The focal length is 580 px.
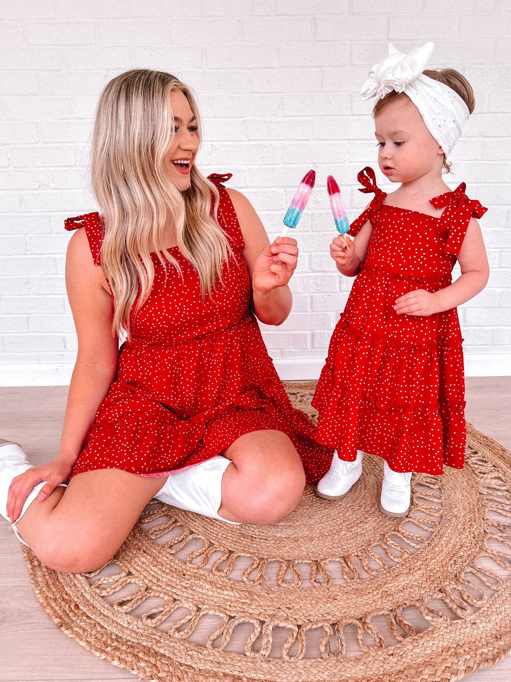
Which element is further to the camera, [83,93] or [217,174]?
[83,93]

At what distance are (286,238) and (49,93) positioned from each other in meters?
1.20

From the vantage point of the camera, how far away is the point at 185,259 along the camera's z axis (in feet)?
4.79

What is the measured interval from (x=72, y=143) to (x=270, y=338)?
1010 millimetres

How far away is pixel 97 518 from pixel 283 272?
696 mm

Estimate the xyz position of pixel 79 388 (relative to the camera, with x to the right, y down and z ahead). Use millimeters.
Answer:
(-454, 122, 1512)

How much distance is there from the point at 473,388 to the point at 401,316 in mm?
995

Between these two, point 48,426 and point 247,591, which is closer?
point 247,591

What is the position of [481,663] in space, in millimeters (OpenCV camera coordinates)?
(423, 604, 1086)

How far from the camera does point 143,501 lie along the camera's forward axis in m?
1.40

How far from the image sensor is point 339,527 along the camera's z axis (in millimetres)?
1483

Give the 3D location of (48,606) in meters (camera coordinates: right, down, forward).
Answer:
(-0.44, 0.56, 1.24)

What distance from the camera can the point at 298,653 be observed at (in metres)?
1.13

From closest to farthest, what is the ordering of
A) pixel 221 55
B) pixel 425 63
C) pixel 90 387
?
pixel 425 63 < pixel 90 387 < pixel 221 55

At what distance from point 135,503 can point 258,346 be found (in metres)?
0.52

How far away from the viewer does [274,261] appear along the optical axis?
54.0 inches

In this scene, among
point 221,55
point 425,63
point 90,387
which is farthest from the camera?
point 221,55

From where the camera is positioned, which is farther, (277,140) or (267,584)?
(277,140)

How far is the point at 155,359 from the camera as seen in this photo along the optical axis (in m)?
1.51

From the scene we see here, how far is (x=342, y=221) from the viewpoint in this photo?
131 cm

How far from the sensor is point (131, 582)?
1.32 m

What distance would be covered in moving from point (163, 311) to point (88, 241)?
0.26m

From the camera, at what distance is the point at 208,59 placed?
6.41ft
